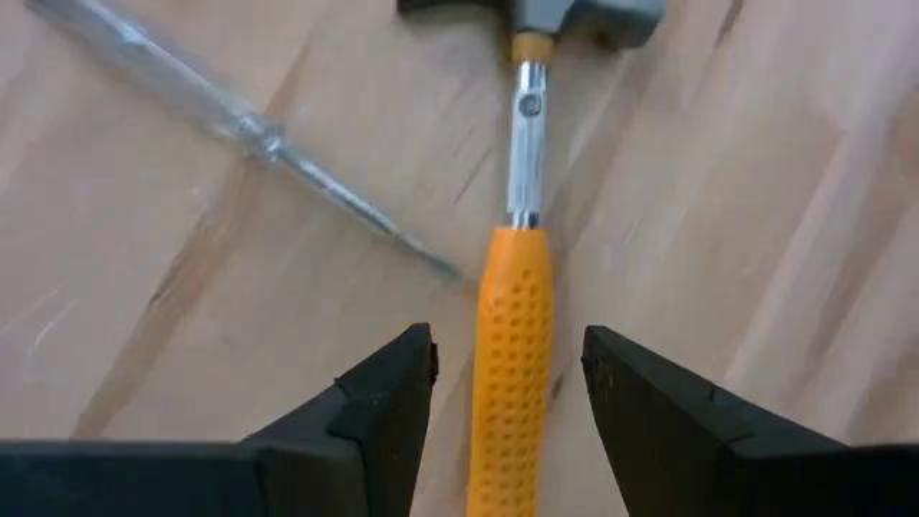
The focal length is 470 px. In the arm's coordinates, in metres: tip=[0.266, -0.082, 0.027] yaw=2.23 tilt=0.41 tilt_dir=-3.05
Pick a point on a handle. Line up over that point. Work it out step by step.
Handle: at (511, 358)
Going straight down, the gripper lands at: (482, 331)
Gap right in the image ≈ 0.007 m
Gap up in the image ≈ -0.007 m
Image right, in the arm's axes = (cos(yaw), sin(yaw)) = (cos(2.23), sin(2.23)) = (-0.612, 0.790)
Image up, in the arm's axes = (-sin(yaw), cos(yaw)) = (-0.790, -0.612)
Move = gap right × image right + gap up × image up = 0.007 × (-0.612, 0.790) + (-0.007) × (-0.790, -0.612) = (0.001, 0.010) m
Goal = tip + move = (0.266, -0.082) + (0.001, 0.010) = (0.267, -0.072) m
Distance to move = √(0.001² + 0.010²) = 0.010 m
Already lined up (within 0.02 m)? 0.010 < 0.02, so yes
